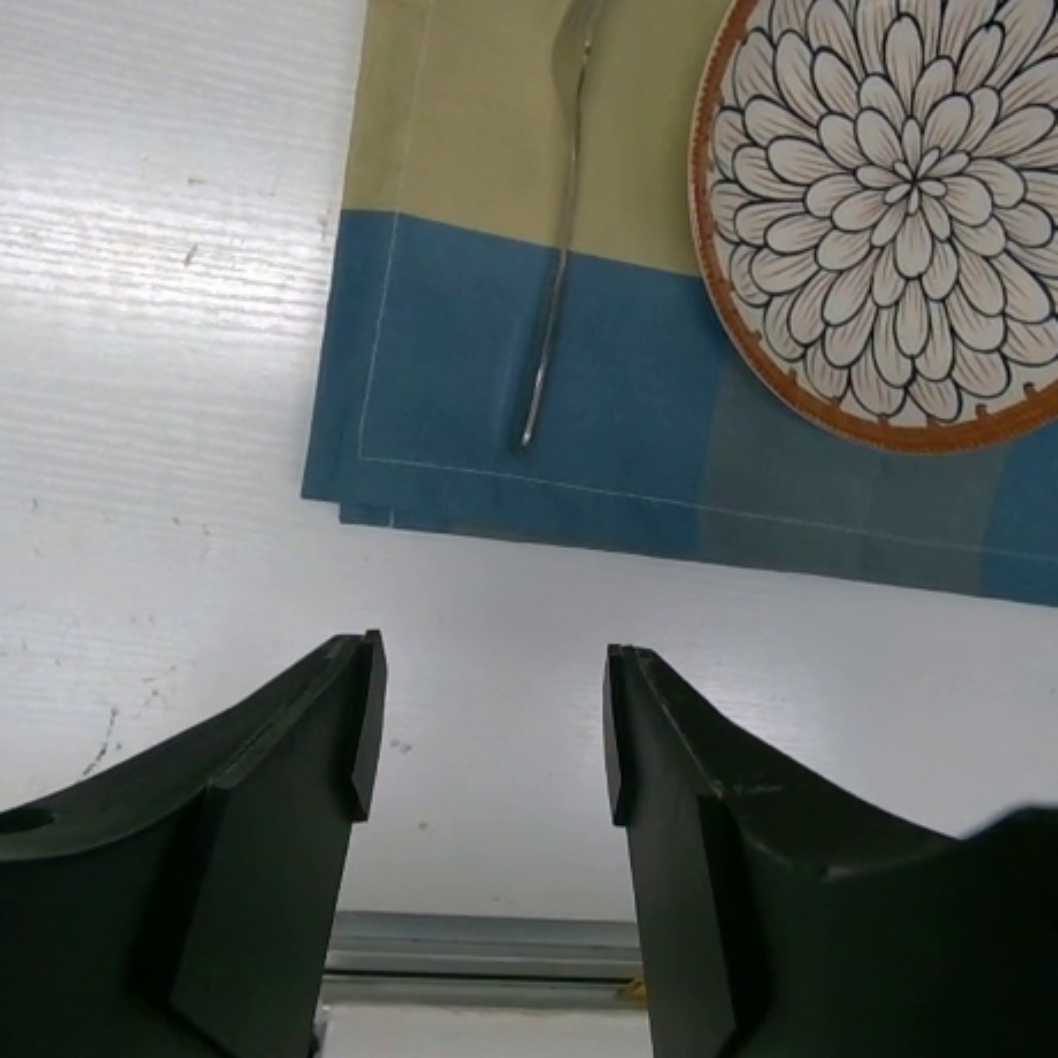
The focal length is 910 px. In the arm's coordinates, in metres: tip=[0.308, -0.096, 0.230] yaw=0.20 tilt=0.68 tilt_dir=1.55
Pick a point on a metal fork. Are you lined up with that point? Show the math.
Metal fork: at (566, 67)
Where the gripper would land if lowered vertically: (419, 482)
Error right in the image ≈ 0.056 m
Error up in the image ≈ 0.151 m
Image right, in the arm's axes = (cos(yaw), sin(yaw)) = (cos(0.20), sin(0.20)) = (0.980, 0.199)
Image up, in the arm's axes = (-sin(yaw), cos(yaw)) = (-0.199, 0.980)
Move = error right * image right + error up * image up = 0.056 * (0.980, 0.199) + 0.151 * (-0.199, 0.980) = (0.025, 0.159) m
Goal = tip + move = (0.308, -0.096) + (0.025, 0.159) = (0.333, 0.063) m
Length of the move = sqrt(0.025^2 + 0.159^2) = 0.161 m
Lined up (within 0.02 m)? 0.161 >= 0.02, so no
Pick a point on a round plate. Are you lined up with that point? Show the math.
Round plate: at (951, 196)
Where the gripper would land if lowered vertically: (419, 482)
Error right in the image ≈ 0.210 m
Error up in the image ≈ 0.111 m
Image right, in the arm's axes = (cos(yaw), sin(yaw)) = (cos(0.20), sin(0.20)) = (0.980, 0.199)
Image up, in the arm's axes = (-sin(yaw), cos(yaw)) = (-0.199, 0.980)
Move = error right * image right + error up * image up = 0.210 * (0.980, 0.199) + 0.111 * (-0.199, 0.980) = (0.184, 0.151) m
Goal = tip + move = (0.308, -0.096) + (0.184, 0.151) = (0.492, 0.055) m
Length of the move = sqrt(0.184^2 + 0.151^2) = 0.238 m
Lined up (within 0.02 m)? 0.238 >= 0.02, so no
